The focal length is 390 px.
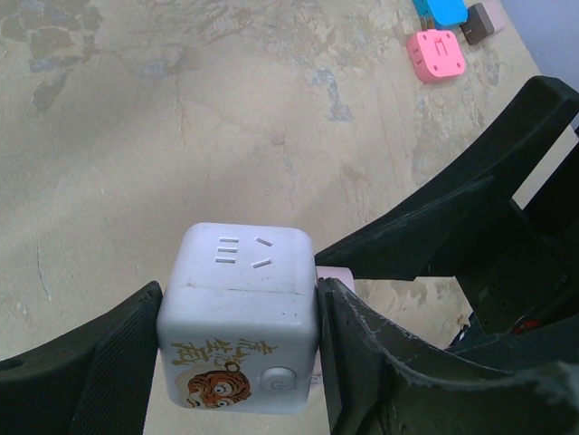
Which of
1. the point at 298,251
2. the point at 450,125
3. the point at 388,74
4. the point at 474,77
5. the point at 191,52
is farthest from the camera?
the point at 474,77

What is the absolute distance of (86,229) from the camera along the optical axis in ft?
0.826

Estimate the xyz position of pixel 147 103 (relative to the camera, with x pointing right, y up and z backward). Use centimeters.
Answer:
(-10.7, 8.6, -28.8)

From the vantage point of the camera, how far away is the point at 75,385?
0.236 ft

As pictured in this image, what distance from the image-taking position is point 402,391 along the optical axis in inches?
2.91

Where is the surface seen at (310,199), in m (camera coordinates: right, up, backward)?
(0.018, 0.015, -0.341)

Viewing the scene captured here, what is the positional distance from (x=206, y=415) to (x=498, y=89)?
0.503 meters

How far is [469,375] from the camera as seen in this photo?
0.069m

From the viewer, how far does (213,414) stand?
270mm

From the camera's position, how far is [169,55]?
303 mm

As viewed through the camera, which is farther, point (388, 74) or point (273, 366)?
point (388, 74)

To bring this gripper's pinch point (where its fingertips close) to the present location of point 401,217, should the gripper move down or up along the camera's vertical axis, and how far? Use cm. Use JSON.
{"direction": "up", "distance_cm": 2.6}

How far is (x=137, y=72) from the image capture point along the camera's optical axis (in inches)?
11.33

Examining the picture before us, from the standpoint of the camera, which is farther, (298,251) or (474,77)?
(474,77)

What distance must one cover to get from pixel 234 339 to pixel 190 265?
0.034 metres

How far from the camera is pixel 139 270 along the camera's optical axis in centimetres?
26.3

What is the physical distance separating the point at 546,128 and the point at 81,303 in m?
0.264

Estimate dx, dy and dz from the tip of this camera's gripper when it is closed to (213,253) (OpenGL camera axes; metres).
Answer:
(-0.013, 0.012, -0.003)

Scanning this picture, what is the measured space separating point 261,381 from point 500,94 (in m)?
0.508

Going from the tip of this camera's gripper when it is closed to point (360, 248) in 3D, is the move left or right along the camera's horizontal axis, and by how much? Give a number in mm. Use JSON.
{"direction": "right", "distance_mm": 48}

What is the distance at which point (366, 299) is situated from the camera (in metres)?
0.351

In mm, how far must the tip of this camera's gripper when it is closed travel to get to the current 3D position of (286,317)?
24

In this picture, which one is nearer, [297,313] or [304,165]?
[297,313]

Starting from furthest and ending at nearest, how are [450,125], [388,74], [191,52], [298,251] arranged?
[450,125] → [388,74] → [191,52] → [298,251]

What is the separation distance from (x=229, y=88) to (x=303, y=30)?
10.7 centimetres

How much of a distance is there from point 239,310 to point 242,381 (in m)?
0.029

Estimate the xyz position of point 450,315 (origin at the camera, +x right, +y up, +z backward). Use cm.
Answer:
(16.0, -9.8, -39.5)
